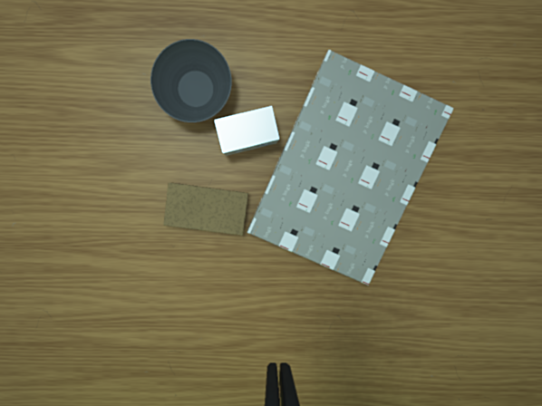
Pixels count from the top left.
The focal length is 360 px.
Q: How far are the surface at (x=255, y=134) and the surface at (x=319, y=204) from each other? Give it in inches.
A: about 4.5 in
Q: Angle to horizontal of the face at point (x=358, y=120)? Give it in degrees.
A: about 0°
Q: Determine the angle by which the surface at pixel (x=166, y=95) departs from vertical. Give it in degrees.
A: about 36°
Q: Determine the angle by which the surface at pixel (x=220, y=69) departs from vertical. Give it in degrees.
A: about 33°
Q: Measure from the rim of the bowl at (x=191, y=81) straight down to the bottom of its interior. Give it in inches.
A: about 1.4 in
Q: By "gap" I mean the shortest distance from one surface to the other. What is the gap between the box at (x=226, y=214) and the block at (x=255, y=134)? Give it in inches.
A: about 1.7 in
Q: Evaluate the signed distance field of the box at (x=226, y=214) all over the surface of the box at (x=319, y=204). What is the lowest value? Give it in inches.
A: about 0.2 in
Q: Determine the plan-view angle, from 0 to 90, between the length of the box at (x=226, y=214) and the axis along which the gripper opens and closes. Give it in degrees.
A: about 7°
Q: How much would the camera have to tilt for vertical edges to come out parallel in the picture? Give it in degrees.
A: about 85°
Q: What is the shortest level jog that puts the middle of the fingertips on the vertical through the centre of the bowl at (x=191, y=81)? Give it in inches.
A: about 7.7 in
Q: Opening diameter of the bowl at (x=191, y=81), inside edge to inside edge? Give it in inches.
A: about 3.6 in
